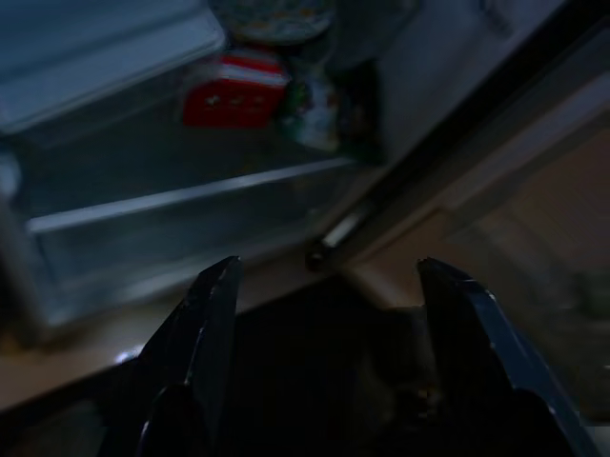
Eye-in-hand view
Operator: Work out how far point (x=276, y=64) is from the camera's viewpoint. Tell me briefly.
Robot: The camera is separated from point (x=276, y=64) by 50.9 centimetres.
Operator: Depth of point (x=309, y=252) from the viewer? Tell me briefly.
Robot: In camera coordinates, point (x=309, y=252) has a depth of 92.1 centimetres.
Operator: Say the depth of point (x=320, y=124). Tell me briefly.
Robot: The depth at point (x=320, y=124) is 57.1 centimetres.
Operator: Which object lies further away from the lens, point (x=305, y=230) or point (x=128, y=206)? Use a full sentence.
Robot: Comparing point (x=128, y=206) and point (x=305, y=230), the more distant object is point (x=305, y=230).
Operator: How far into the scene is point (x=280, y=127), counting from the camera? Use a full sentence.
Robot: From where the picture was taken, point (x=280, y=127) is about 56.3 centimetres away.
Operator: So how far away from us is point (x=172, y=335) in this picture? Use a full sentence.
Robot: Relative to the camera, point (x=172, y=335) sits at a depth of 7.4 centimetres.
Operator: Say how far point (x=305, y=230) is from point (x=280, y=127). Use a full sentence.
Robot: The actual distance between point (x=305, y=230) and point (x=280, y=127) is close to 35.5 centimetres.
